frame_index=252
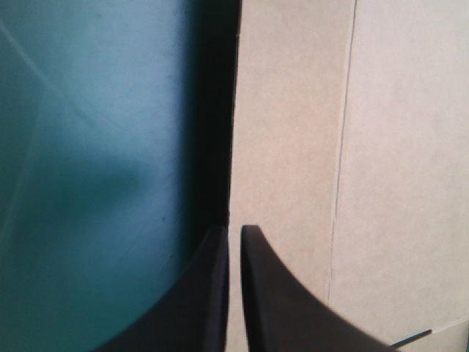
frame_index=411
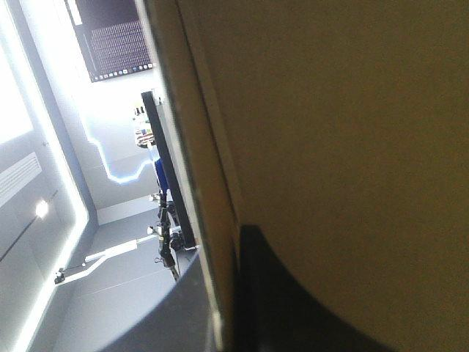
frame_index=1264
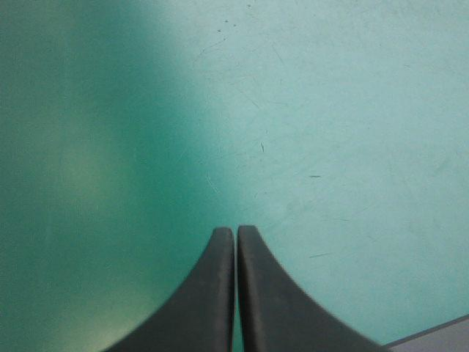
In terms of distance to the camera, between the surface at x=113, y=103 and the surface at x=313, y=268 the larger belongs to the surface at x=113, y=103.
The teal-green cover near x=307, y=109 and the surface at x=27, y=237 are 0.256 m apart.
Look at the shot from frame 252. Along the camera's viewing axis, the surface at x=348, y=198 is 0.238 m out.
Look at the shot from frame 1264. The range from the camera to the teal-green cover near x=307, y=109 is 0.309 m.
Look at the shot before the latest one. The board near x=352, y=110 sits 0.133 m from the camera.
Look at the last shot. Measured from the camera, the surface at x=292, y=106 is 0.312 m away.
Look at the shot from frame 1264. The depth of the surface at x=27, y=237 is 0.301 m.
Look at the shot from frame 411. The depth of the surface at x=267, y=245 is 0.101 m.
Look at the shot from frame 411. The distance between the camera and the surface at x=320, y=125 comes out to 0.133 m.
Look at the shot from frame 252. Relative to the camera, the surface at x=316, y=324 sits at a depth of 0.066 m.
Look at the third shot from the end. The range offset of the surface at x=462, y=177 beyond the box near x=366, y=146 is 0.056 m.
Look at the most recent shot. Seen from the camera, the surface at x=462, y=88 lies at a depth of 0.296 m.
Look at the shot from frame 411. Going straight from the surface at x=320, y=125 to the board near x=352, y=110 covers 0.013 m.
